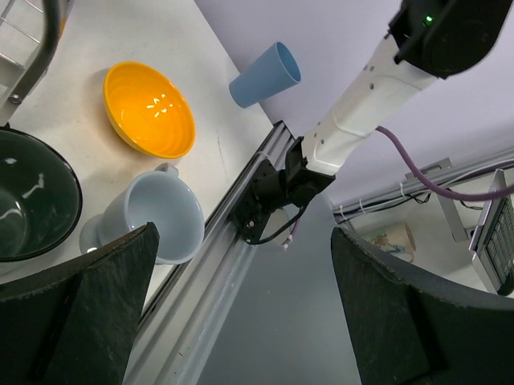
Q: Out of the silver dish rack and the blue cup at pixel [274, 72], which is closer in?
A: silver dish rack
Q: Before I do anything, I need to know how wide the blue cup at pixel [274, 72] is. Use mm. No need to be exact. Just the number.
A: 72
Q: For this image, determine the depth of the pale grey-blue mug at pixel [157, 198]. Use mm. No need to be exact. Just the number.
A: 311
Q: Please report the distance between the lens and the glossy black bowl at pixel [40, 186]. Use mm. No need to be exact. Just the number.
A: 241
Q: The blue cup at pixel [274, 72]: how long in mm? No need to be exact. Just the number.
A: 142
